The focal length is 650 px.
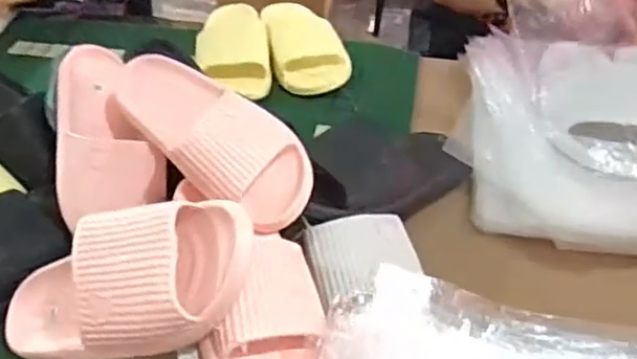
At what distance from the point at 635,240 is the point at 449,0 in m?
0.545

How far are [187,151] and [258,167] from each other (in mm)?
64

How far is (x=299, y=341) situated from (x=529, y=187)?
1.075ft

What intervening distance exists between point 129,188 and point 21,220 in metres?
0.113

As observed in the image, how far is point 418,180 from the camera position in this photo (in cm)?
67.4

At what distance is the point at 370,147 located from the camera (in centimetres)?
64.4

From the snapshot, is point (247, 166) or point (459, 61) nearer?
point (247, 166)

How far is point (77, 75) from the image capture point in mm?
655

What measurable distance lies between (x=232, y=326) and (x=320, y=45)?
1.711 ft

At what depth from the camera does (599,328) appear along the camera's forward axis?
60.2cm

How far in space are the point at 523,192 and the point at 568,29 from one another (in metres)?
0.268

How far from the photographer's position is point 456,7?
1067 millimetres

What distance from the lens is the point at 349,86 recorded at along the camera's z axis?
2.891ft

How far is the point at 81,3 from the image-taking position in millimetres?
1081

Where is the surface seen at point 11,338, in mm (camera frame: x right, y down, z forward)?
(-263, 136, 546)

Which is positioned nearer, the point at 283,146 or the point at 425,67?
the point at 283,146

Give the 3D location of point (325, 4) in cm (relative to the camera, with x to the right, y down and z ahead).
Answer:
(2.2, -59.9, 224.1)

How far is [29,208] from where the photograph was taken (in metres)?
0.647

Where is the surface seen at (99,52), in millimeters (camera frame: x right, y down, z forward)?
(-228, -132, 670)

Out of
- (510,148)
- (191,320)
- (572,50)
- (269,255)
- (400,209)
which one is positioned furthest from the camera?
(572,50)

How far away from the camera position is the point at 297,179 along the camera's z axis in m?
0.596

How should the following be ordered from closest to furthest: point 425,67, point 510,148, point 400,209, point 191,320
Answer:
point 191,320 → point 400,209 → point 510,148 → point 425,67

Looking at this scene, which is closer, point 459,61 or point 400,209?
point 400,209
